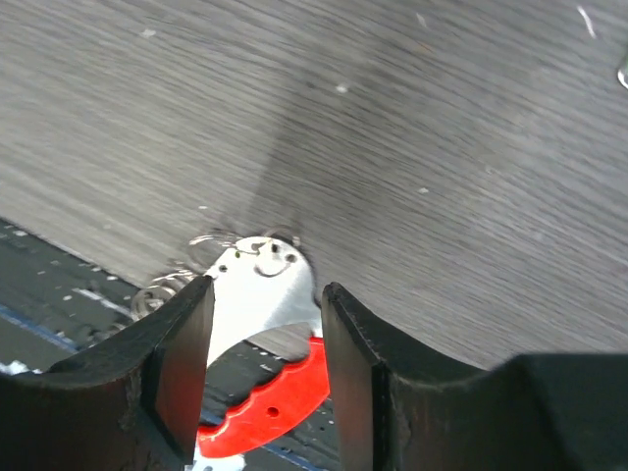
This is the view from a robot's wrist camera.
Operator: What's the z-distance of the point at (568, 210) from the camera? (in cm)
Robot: approximately 16 cm
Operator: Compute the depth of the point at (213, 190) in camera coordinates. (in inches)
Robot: approximately 7 in
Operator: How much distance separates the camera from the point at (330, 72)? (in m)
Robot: approximately 0.16 m
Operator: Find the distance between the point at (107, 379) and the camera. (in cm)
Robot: approximately 6 cm
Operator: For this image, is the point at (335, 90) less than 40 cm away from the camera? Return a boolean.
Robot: true
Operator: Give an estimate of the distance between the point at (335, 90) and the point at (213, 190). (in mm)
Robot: approximately 66 mm
